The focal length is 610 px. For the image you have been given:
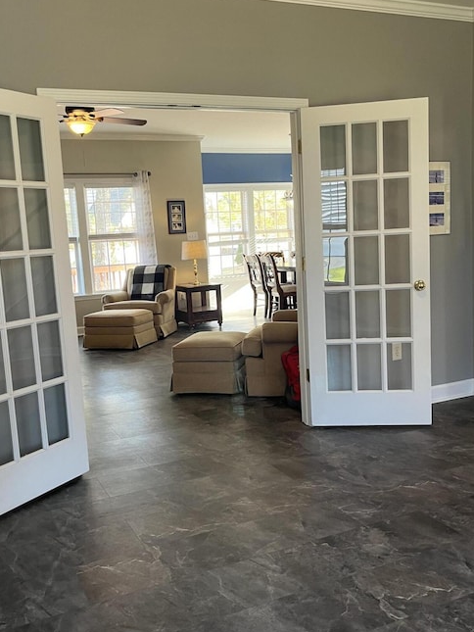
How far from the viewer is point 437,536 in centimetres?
271

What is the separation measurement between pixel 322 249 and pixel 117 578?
7.91 feet

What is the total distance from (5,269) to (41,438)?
0.92 meters

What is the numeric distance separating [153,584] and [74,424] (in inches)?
48.7

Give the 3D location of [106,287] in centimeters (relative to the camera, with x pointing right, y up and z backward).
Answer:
(-194, 42, -901)

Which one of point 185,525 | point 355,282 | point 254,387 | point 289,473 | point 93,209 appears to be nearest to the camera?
point 185,525

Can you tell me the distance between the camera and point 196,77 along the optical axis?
3.65 m

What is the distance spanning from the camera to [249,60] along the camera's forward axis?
379cm

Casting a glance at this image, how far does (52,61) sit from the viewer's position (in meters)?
3.29

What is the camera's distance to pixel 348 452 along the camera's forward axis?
373 centimetres

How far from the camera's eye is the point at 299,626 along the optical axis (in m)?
2.12

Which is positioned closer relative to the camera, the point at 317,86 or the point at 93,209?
the point at 317,86

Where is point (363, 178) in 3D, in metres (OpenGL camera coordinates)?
(0.81, 0.88, -3.95)

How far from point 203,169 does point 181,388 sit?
253 inches

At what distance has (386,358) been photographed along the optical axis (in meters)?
4.12

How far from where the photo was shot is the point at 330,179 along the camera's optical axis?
13.1ft

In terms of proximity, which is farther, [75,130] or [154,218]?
[154,218]

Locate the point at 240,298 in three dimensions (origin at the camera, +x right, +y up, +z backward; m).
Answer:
(0.06, 0.32, -11.20)

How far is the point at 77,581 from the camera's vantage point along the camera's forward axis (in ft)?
8.03

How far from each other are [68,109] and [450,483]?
15.6 ft

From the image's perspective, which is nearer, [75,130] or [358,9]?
[358,9]

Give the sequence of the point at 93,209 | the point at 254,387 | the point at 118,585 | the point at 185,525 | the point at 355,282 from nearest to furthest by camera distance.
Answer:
the point at 118,585
the point at 185,525
the point at 355,282
the point at 254,387
the point at 93,209

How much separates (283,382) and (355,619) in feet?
9.26
